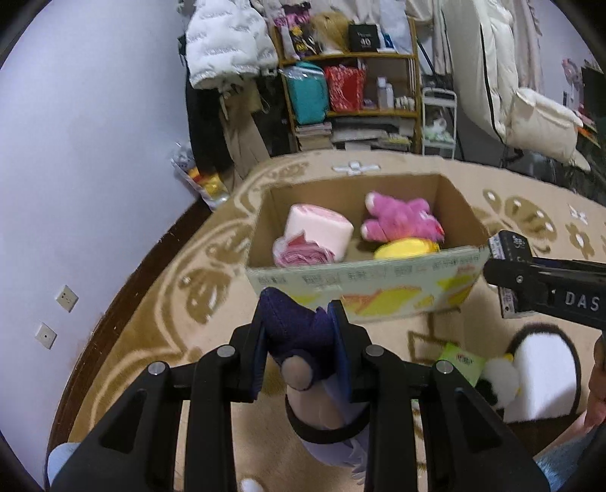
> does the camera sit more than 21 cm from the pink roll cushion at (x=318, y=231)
yep
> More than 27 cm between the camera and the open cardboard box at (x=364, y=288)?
nope
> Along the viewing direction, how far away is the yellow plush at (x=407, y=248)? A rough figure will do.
26 cm
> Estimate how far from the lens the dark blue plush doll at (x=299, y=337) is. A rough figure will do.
9 cm
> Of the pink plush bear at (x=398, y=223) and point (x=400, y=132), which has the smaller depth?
the pink plush bear at (x=398, y=223)
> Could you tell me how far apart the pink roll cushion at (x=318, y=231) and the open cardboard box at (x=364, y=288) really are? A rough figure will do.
10 cm
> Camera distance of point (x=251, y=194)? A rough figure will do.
54 cm
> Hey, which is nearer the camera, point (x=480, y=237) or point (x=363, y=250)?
point (x=480, y=237)
